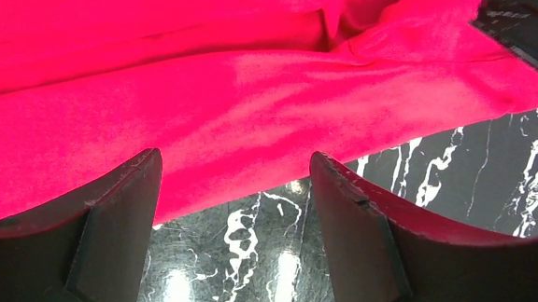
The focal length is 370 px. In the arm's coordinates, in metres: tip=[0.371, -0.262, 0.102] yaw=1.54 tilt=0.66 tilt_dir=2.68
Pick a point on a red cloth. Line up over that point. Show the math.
Red cloth: at (240, 32)
Where the gripper would land: (195, 110)
Gap right in the image ≈ 0.028 m
Gap up in the image ≈ 0.048 m
Image right, in the arm's axes = (cos(yaw), sin(yaw)) = (cos(1.54), sin(1.54)) = (0.031, 1.000)
Image up, in the arm's axes = (-sin(yaw), cos(yaw)) = (-1.000, 0.031)
Move = gap right · image right + gap up · image up = 0.028 · (0.031, 1.000) + 0.048 · (-1.000, 0.031) = (-0.047, 0.029) m
Target = tip + move = (0.371, -0.262) + (-0.047, 0.029) = (0.324, -0.233) m
Length of the move = √((-0.047)² + 0.029²) = 0.055 m
Lined up already (within 0.02 m)? 0.055 ≥ 0.02, so no
